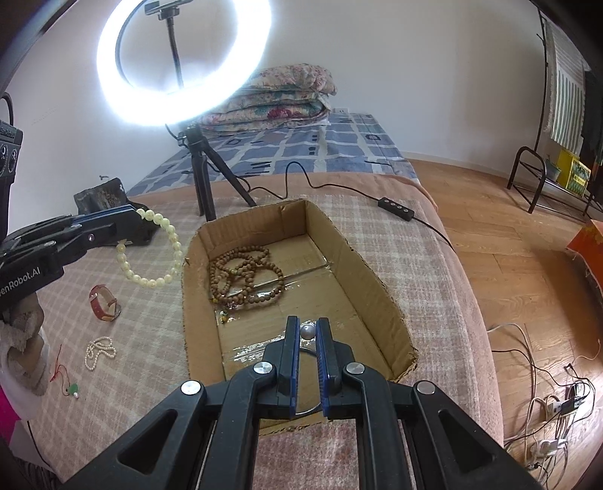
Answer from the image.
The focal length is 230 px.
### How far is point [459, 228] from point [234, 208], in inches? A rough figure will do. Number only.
37

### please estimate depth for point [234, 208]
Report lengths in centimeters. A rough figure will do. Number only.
44

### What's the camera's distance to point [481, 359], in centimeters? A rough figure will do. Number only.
20

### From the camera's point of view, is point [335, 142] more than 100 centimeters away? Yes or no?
No.

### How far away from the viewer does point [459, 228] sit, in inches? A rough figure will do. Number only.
34

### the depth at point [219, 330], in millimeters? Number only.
248

